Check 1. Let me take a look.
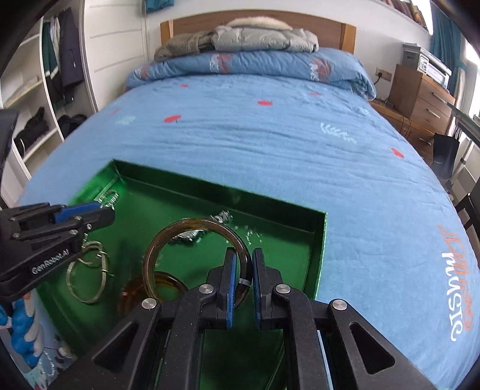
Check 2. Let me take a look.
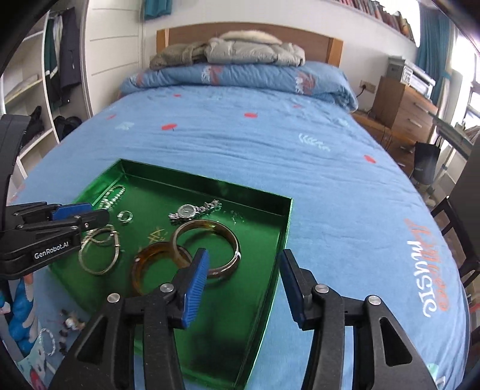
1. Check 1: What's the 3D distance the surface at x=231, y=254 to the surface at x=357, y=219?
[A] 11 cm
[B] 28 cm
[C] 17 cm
[C] 17 cm
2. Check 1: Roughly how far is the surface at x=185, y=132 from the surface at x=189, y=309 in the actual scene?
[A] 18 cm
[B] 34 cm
[B] 34 cm
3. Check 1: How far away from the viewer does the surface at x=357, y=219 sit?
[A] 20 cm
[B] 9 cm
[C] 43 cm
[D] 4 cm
[A] 20 cm
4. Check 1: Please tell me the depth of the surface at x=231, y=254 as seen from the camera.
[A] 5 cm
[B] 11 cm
[B] 11 cm
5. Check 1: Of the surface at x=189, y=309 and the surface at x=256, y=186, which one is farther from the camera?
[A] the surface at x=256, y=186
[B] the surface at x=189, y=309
[A] the surface at x=256, y=186
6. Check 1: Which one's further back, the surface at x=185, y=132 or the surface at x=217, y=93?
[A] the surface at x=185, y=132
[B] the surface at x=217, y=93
[B] the surface at x=217, y=93
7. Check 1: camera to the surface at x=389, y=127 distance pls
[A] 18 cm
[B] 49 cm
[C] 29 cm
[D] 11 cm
[B] 49 cm
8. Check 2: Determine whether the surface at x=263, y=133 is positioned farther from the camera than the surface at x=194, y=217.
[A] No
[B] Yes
[B] Yes
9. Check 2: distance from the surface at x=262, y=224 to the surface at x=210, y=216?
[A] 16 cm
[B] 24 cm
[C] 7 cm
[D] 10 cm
[C] 7 cm
